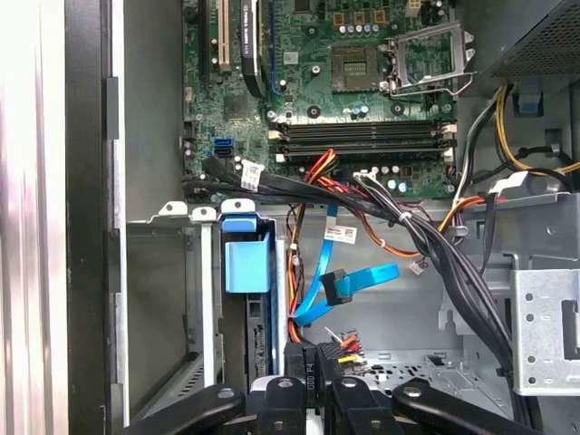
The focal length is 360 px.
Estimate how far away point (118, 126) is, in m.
0.179
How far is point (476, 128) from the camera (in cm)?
31.0
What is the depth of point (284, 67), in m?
0.328
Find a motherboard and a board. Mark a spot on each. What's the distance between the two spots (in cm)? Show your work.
Motherboard: pixel (288, 77), depth ≈ 32.7 cm
Board: pixel (306, 43), depth ≈ 32.8 cm
Difference in the image plane ≈ 3.6 cm
Depth difference = 32.8 - 32.7 = 0.1 cm
Total distance = sqrt(difference in the image plane^2 + depth difference^2) = sqrt(3.6^2 + 0.1^2) = 3.6 cm
